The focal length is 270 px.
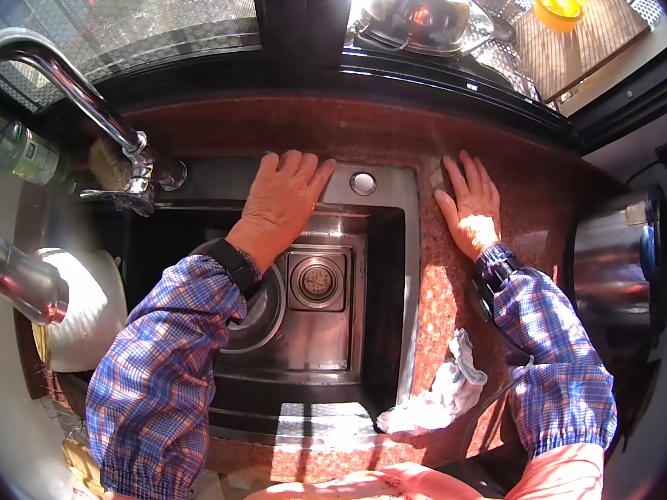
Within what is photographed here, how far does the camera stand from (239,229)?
0.284 metres

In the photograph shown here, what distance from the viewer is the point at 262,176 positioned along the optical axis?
0.297m

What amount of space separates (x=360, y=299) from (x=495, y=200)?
34.0cm

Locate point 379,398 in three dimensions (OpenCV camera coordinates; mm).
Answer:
(87, 283, 441)

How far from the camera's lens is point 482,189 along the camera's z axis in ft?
1.199

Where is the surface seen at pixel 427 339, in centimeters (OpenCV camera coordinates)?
(13.9, 13.4, 36.0)

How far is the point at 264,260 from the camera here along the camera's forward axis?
29.0cm

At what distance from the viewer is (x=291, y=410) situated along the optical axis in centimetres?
42.1

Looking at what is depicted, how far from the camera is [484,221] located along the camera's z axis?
346 millimetres

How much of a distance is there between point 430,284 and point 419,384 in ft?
0.513

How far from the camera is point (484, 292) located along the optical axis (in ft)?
1.043

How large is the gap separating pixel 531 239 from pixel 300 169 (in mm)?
425

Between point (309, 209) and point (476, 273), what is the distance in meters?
0.251

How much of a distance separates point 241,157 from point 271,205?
137mm

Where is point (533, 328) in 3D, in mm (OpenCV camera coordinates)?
(225, 92, 226)

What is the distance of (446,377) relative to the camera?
34.4cm

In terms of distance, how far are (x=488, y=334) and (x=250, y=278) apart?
37.2 centimetres

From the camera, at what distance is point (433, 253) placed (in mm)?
372
